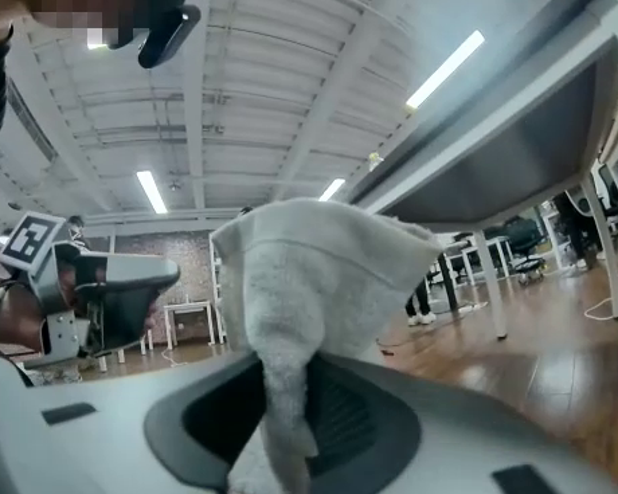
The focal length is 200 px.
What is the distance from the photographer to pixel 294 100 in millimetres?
2455

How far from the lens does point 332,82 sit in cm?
213.1

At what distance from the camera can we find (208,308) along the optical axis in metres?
3.490

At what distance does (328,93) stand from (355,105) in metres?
0.737

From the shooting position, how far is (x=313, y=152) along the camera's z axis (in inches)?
144.29

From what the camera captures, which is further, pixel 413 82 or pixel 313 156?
pixel 313 156

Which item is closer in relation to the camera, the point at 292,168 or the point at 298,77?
the point at 298,77

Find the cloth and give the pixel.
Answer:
(323, 270)

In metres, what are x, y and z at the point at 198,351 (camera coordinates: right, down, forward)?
(-1.691, 1.632, 2.658)

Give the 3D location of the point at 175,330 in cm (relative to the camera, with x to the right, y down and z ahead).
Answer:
(-259.4, 167.0, 330.6)

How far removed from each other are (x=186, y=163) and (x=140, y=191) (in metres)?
1.296

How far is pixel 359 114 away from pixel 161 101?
2.922 meters

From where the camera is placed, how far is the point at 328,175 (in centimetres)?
454.3

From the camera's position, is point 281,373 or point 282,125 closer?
point 281,373

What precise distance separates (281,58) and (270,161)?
193.0cm

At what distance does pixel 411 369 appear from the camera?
1.047m

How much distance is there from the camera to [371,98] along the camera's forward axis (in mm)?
2680

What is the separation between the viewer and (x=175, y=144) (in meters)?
2.538
